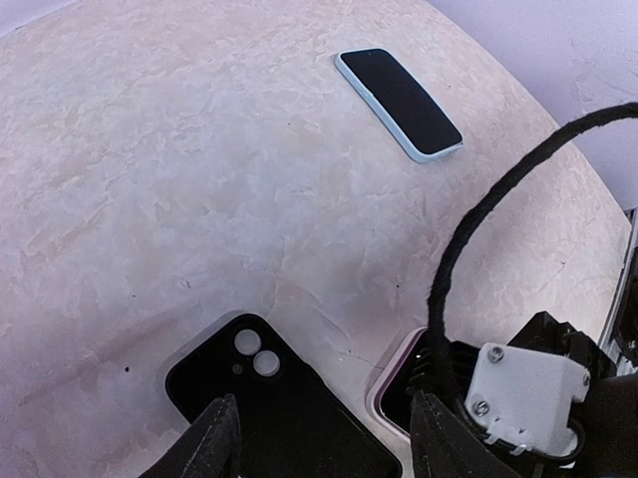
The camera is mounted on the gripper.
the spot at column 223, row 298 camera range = 0.218 m
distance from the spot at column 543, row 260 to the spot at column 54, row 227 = 0.434 m
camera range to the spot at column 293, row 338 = 0.219 m
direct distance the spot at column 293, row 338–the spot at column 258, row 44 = 0.292 m
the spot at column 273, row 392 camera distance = 0.199 m
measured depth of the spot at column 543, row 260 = 0.311 m
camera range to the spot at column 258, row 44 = 0.326 m
